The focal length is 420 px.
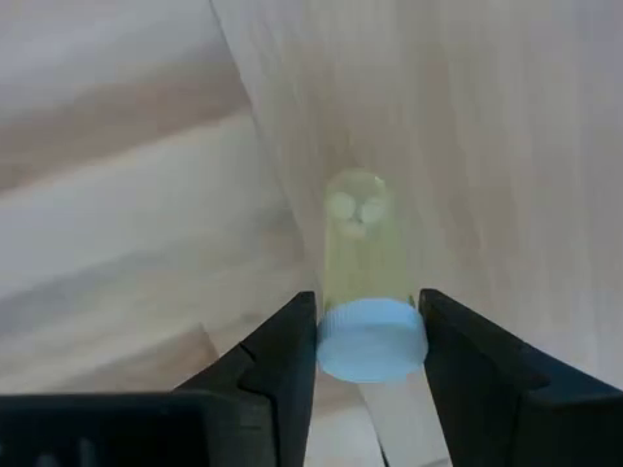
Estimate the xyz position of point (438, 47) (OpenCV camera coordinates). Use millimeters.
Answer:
(40, -59, 133)

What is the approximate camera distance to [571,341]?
0.577 feet

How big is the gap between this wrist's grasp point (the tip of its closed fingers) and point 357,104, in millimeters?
69

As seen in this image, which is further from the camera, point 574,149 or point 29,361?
point 29,361

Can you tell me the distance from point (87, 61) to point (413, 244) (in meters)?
0.148

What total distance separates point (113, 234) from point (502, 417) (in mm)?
184

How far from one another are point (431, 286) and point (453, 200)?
0.035 m

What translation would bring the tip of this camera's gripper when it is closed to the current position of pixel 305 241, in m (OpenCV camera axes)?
(-0.016, -0.017, 0.047)

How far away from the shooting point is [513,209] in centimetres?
15.3

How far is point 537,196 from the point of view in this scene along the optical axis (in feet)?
0.499

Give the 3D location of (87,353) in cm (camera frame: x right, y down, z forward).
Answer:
(-11.6, 6.3, 22.1)

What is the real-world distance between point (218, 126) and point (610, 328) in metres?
0.190

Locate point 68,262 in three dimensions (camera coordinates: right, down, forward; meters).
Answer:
(-0.115, 0.014, 0.202)

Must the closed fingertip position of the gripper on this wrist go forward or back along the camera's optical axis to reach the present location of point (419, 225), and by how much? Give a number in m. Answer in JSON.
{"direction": "forward", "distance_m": 0.045}

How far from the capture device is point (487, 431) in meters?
0.067

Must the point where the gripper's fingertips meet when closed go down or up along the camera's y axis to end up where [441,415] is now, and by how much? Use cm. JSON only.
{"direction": "down", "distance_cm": 1.8}

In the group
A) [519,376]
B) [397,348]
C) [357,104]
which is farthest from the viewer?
[357,104]

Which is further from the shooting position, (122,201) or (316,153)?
(122,201)

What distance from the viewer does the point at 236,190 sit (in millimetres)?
193

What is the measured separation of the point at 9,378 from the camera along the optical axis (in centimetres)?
22.4

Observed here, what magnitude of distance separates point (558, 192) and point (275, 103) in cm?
10.8

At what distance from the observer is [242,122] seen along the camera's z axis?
0.597ft

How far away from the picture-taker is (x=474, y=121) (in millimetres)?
141

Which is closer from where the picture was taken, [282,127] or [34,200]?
[282,127]

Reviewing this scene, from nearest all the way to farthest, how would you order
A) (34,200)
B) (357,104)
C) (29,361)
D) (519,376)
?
(519,376) → (357,104) → (34,200) → (29,361)

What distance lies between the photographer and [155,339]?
0.721 ft

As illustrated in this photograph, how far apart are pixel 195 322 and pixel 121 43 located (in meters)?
0.131
